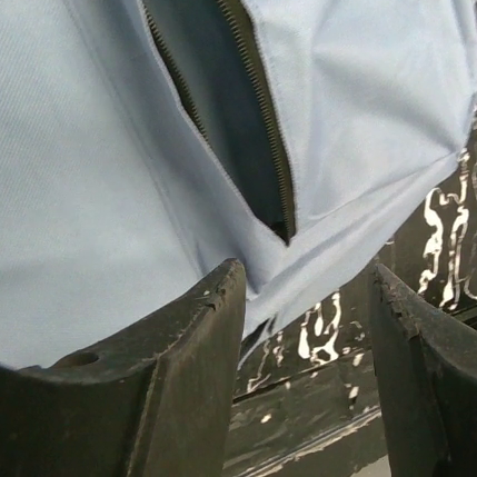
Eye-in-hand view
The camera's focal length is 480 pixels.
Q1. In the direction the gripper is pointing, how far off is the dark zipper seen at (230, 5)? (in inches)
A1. Around 3.4 inches to go.

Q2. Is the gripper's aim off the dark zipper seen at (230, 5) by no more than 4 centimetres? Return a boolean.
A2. false

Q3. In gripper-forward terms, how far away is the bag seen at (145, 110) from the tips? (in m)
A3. Approx. 0.087 metres.

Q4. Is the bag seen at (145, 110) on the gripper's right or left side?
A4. I'd say left.

